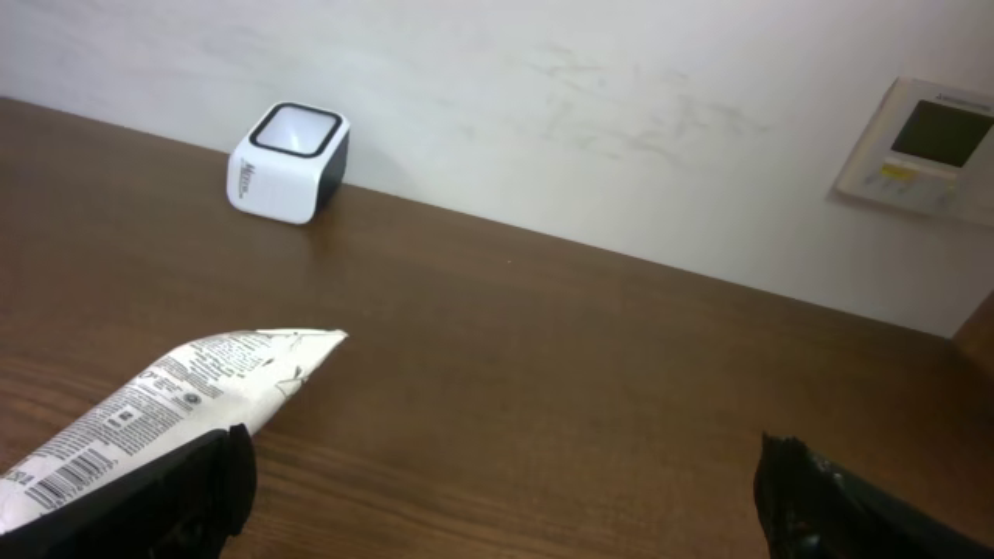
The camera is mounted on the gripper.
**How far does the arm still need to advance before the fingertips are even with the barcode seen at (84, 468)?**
79 millimeters

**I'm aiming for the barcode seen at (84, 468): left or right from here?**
Left

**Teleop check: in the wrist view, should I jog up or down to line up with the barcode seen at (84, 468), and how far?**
Down 83 millimeters

